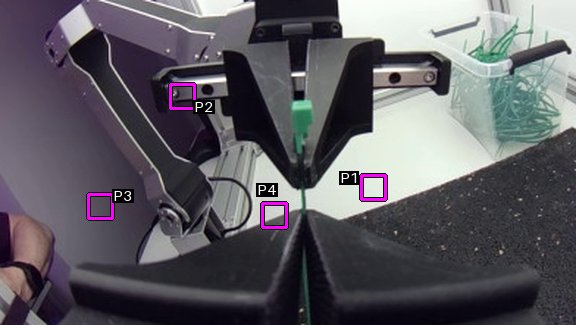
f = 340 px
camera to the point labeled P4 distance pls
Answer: Maybe 0.578 metres.
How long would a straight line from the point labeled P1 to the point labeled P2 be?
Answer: Around 0.419 metres.
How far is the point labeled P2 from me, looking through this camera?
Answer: Roughly 0.178 metres.
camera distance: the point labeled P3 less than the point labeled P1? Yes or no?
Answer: no
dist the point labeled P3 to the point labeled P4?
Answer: About 1.332 metres, straight-line.
